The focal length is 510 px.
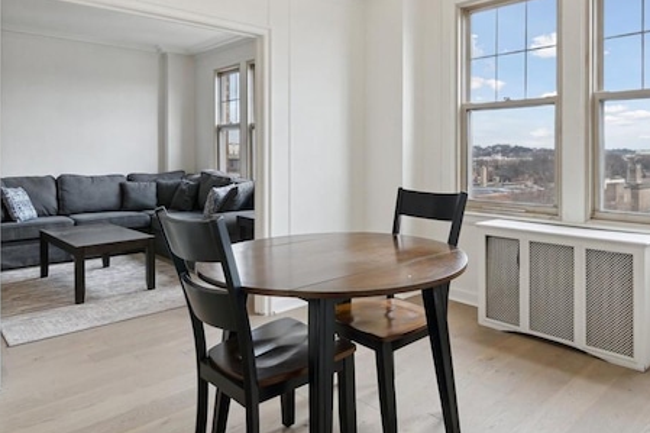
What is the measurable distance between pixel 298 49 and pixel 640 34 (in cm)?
229

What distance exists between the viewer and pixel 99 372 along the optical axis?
2.85 metres

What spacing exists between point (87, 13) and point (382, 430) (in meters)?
5.58

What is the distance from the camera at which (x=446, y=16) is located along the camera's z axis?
3881 millimetres

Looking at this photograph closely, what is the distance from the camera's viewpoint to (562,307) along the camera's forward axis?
2965mm

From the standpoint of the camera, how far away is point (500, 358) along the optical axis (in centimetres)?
286

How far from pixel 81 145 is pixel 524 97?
5685 mm

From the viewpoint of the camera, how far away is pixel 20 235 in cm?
532

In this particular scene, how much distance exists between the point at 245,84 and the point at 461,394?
5.21 metres

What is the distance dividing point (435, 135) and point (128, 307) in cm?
273

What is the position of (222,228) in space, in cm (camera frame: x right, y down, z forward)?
(-29, 3, 148)

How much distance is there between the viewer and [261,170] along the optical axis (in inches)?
147

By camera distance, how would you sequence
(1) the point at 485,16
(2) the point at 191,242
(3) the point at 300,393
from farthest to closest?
1. (1) the point at 485,16
2. (3) the point at 300,393
3. (2) the point at 191,242

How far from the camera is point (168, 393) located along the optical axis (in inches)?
101

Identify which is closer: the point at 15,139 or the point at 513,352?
the point at 513,352

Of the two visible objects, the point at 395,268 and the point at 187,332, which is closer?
the point at 395,268

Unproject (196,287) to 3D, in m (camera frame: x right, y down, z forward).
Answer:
(-0.40, 0.22, 1.64)

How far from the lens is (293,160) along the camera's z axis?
3858 mm

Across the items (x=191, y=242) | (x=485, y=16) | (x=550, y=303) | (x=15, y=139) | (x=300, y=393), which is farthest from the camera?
(x=15, y=139)

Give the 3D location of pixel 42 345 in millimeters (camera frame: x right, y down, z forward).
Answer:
(-1721, 790, 3282)

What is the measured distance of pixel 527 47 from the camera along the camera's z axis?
3.52m

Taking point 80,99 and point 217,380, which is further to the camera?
point 80,99

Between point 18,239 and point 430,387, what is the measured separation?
4572 mm
